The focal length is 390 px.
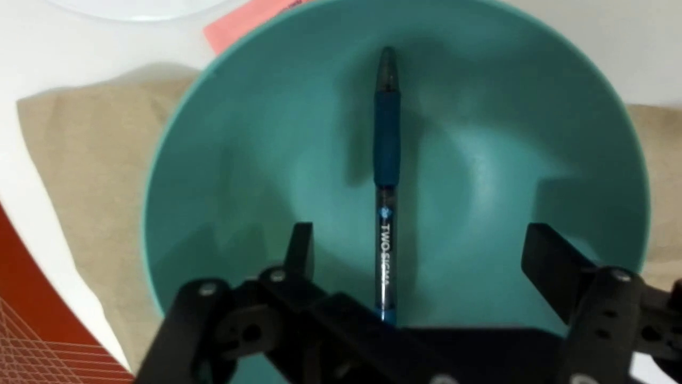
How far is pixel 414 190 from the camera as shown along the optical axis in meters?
0.185

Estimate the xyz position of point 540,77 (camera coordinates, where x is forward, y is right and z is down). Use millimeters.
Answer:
(132, 66, -39)

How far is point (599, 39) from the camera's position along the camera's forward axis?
168 mm

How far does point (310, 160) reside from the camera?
7.08 inches

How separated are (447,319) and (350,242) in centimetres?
6.1

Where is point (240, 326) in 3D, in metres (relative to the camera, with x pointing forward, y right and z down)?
(0.112, -0.030, 0.038)

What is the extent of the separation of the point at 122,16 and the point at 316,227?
0.409 ft

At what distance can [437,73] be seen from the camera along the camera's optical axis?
0.153m

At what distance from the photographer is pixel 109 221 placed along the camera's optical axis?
19.6 centimetres

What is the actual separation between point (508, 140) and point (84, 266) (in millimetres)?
216

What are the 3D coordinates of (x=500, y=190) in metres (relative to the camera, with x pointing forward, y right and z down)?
(0.178, 0.071, -0.002)

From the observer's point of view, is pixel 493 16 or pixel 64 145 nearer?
pixel 493 16

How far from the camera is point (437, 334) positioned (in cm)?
9.3

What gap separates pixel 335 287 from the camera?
0.636 feet

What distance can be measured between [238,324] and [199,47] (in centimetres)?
12.3

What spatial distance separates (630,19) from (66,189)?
0.267 meters

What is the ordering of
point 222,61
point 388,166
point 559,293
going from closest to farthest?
1. point 222,61
2. point 559,293
3. point 388,166

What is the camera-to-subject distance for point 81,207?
0.194 m

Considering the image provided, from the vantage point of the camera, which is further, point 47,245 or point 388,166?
point 47,245

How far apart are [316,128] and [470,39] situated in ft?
0.239

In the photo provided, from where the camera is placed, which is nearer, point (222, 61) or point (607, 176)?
point (222, 61)

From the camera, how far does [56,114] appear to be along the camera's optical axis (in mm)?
179

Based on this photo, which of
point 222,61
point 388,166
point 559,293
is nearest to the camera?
point 222,61
